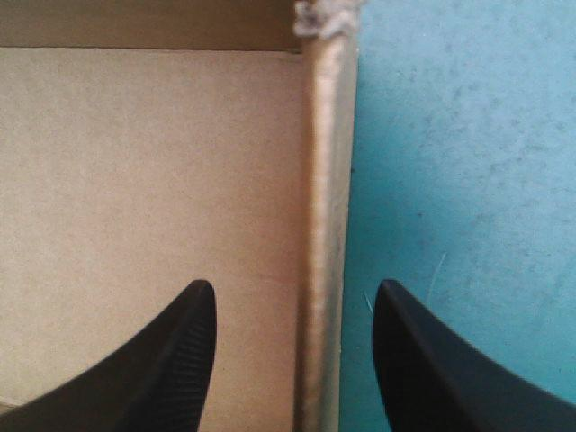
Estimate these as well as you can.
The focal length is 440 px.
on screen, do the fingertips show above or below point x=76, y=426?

In the camera image, the fingertips are above point x=76, y=426.

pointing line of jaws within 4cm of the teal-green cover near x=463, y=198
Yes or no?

no

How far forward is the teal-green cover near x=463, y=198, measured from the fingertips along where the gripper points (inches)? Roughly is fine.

Around 2in forward.

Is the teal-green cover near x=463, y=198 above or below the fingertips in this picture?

In the picture, the teal-green cover near x=463, y=198 is above the fingertips.

